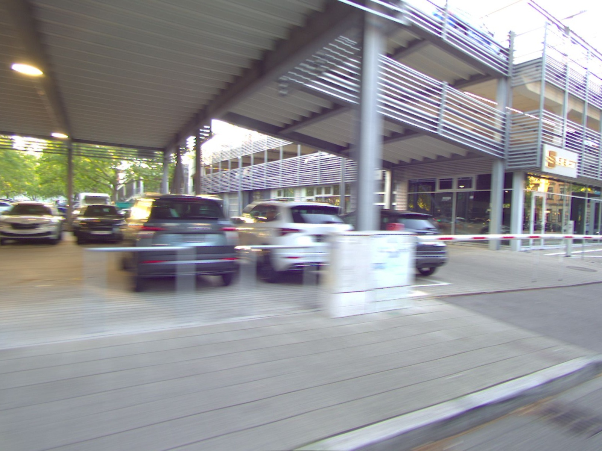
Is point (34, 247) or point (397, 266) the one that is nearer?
point (397, 266)

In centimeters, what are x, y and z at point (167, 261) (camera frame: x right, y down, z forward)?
(-201, 53, 562)

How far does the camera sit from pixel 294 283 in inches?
274

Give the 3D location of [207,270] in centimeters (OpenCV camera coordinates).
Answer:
(-154, 72, 614)

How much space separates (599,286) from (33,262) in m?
12.9

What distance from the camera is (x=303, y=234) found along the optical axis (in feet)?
22.4

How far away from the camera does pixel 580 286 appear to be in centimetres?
798

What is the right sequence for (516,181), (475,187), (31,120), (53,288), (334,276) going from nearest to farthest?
(334,276) → (53,288) → (516,181) → (475,187) → (31,120)

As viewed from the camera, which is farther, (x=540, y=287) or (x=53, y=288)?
(x=540, y=287)

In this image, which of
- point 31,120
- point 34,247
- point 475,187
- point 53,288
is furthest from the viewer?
point 31,120

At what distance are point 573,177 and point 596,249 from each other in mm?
4288

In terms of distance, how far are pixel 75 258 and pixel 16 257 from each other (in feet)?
4.84

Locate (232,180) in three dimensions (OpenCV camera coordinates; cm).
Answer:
(-690, -436, 3744)

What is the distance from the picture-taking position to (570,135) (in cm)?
1815

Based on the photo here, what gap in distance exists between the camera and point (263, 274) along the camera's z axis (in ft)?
23.2

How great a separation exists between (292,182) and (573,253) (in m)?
18.9

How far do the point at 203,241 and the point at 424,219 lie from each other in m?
4.87

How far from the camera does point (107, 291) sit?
599 cm

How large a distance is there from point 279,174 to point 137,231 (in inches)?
965

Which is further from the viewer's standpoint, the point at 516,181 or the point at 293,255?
the point at 516,181

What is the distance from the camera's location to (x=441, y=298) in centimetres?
608

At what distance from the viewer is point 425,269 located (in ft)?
28.9

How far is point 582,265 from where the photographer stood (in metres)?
11.4
